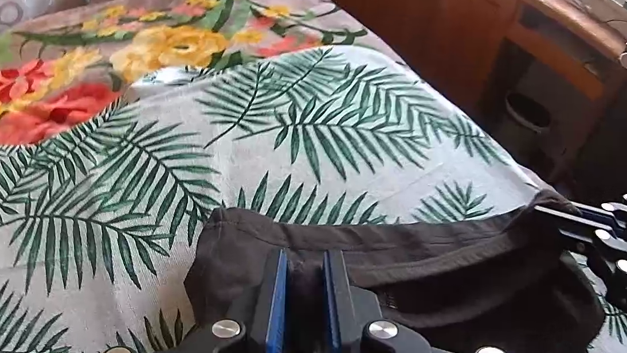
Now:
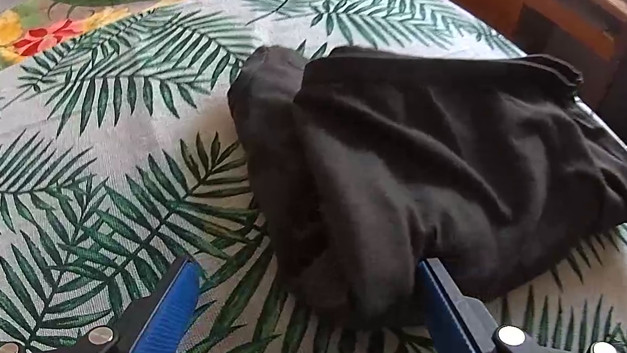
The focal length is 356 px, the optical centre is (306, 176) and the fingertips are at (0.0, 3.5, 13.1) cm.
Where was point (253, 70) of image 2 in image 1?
[208, 254]
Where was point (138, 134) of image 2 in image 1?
[103, 305]
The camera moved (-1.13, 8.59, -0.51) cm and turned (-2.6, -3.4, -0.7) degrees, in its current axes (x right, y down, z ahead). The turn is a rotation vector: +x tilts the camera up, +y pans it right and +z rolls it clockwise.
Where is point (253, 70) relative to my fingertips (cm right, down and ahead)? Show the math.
Same point in image 1: (208, 254)
Lens distortion: small
With the camera's turn undone = (208, 254) rotated by (2.6, 3.4, 0.7) degrees = (230, 235)
Disparity in y = 235 - 70 = 165 px
Pixels from centre = 235 - 176 = 59 px
Depth = (focal length * move down - pixels from centre * move ahead) / disparity = (356 * 8.59 - 59 * (-0.51)) / 165 = (3058.04 - (-30.09)) / 165 = 3088.13 / 165 = 18.7 cm
Right of the camera ≈ -2.9 cm
Down from the camera ≈ -5.8 cm
Offset = (right, down, depth) - fingertips = (-2.9, -5.8, 18.7) - (0.0, 3.5, 13.1) = (-2.9, -9.3, 5.6) cm
Would closing now pinch that exact spot? no
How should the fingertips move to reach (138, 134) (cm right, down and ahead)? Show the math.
Same point in image 1: (103, 305)
Lens distortion: too large to triangulate
Estimated depth ≈ 18.0 cm
Right of the camera ≈ -9.3 cm
Down from the camera ≈ -2.3 cm
Offset = (right, down, depth) - fingertips = (-9.3, -2.3, 18.0) - (0.0, 3.5, 13.1) = (-9.3, -5.8, 4.9) cm
Would closing now pinch that exact spot? no
